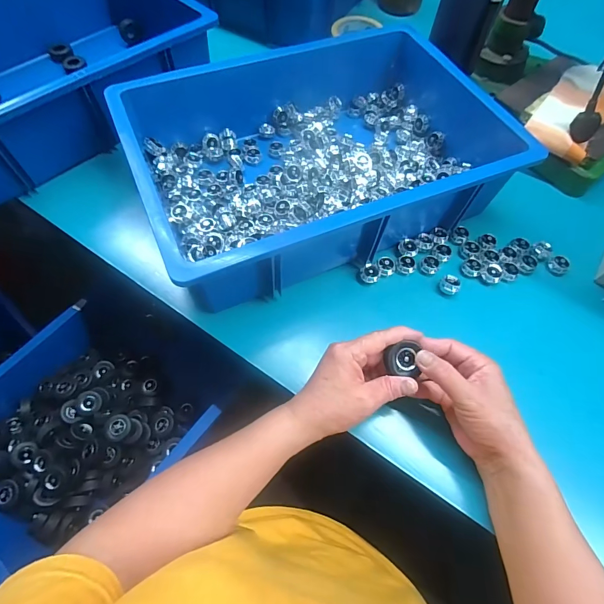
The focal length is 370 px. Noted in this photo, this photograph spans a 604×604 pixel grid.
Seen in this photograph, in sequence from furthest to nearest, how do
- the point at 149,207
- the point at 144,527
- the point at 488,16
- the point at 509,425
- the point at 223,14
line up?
the point at 223,14 → the point at 488,16 → the point at 149,207 → the point at 509,425 → the point at 144,527

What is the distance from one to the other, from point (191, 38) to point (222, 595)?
2.208 feet

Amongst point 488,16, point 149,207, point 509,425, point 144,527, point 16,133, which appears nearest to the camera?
point 144,527

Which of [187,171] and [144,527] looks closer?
[144,527]

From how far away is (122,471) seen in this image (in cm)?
54.4

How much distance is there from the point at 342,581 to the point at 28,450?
19.32 inches

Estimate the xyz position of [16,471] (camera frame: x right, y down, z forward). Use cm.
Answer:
(-42.6, 25.3, 54.7)

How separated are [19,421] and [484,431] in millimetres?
663

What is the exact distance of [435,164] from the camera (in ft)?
1.799

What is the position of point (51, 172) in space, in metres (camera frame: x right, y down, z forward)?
(-0.351, -0.182, 0.513)

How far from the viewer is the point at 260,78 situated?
1.866ft

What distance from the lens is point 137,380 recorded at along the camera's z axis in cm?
62.3

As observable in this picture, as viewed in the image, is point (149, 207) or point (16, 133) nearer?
point (149, 207)

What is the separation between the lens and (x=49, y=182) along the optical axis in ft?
1.702

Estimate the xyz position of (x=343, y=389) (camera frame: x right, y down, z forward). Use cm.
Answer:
(3.7, 7.7, 32.5)

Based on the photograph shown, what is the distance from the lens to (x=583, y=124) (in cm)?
51.8

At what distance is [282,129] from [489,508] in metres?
0.559

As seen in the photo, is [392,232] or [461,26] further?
[461,26]

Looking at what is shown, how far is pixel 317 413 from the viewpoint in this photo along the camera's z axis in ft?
1.059

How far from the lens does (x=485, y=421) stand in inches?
12.23

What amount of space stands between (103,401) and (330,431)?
0.429 metres

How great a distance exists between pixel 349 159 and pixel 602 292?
37.3 cm

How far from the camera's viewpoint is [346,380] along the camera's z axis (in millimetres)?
327
